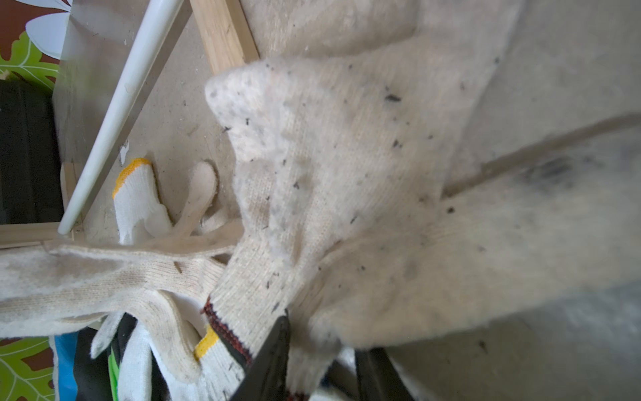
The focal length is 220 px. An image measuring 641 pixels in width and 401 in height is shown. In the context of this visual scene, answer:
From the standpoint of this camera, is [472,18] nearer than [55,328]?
Yes

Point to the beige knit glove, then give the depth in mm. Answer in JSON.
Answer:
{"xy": [312, 174], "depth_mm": 84}

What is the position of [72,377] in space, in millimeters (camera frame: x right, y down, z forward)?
(-254, 171, 232)

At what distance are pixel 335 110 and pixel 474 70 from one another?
1.65 inches

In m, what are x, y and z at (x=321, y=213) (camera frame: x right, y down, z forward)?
(0.001, 0.005, 0.086)

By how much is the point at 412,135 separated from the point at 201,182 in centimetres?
14.0

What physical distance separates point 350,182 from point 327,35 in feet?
0.230

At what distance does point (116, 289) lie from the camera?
0.462ft

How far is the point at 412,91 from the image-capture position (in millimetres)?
69

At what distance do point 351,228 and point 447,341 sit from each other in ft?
0.169

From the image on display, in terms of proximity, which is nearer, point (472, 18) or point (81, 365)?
point (472, 18)

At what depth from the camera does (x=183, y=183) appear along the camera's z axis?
0.590 feet

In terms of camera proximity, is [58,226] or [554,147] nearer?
[554,147]

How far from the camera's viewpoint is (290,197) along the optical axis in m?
0.087

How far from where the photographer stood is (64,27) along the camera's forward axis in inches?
16.64

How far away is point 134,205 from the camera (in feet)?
0.685

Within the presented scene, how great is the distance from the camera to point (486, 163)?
0.239 ft

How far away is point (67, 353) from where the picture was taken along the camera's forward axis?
23.3 centimetres
